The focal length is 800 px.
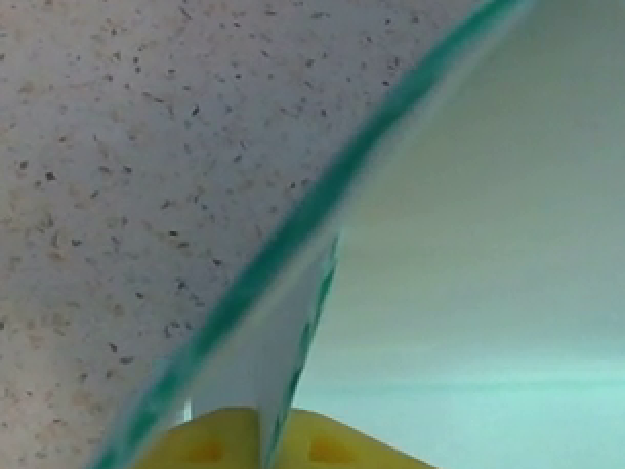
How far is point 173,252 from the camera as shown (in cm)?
21.0

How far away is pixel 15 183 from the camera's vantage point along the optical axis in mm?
203

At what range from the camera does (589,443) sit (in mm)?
223

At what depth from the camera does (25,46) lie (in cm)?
21.6

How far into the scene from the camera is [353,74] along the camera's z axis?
9.76 inches

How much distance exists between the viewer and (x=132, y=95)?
22.2cm

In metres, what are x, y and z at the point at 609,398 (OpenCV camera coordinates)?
(0.080, 0.044, 0.228)

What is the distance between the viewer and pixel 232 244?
0.712 feet

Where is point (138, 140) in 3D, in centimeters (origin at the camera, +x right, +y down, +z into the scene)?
(-4.8, -2.6, 21.8)

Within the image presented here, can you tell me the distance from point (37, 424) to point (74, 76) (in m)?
0.094

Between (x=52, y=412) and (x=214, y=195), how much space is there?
0.070 m

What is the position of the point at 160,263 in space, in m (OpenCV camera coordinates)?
(-0.040, 0.007, 0.209)

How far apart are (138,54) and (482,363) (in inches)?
4.98

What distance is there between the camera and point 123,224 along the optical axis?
8.22 inches

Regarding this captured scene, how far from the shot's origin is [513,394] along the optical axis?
220 millimetres
